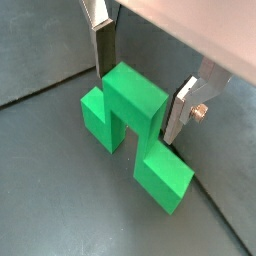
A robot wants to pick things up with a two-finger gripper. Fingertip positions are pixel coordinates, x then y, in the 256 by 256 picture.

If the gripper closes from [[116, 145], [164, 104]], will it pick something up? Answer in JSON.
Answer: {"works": true}

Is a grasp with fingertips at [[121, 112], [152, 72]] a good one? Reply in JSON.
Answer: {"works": false, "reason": "finger_hits_object"}

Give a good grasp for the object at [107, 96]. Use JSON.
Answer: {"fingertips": [[129, 163], [172, 107]]}

